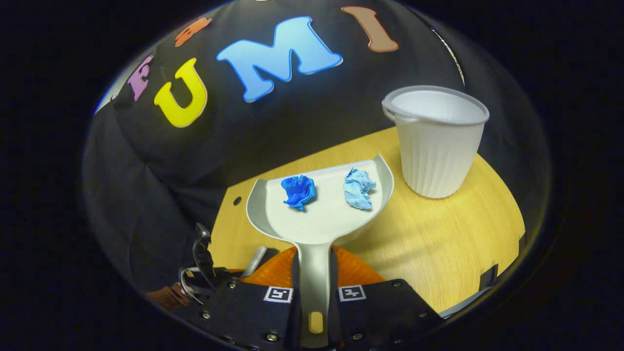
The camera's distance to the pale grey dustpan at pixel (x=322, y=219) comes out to 18.7 cm.
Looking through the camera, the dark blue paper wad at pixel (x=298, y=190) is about 20.4 cm away.
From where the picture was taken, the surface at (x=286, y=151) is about 60.3 cm away.
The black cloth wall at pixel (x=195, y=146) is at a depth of 51.0 cm.
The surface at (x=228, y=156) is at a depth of 58.2 cm.
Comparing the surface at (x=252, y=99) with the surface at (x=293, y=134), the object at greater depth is the surface at (x=293, y=134).
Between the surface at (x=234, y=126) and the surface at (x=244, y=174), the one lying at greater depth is the surface at (x=244, y=174).
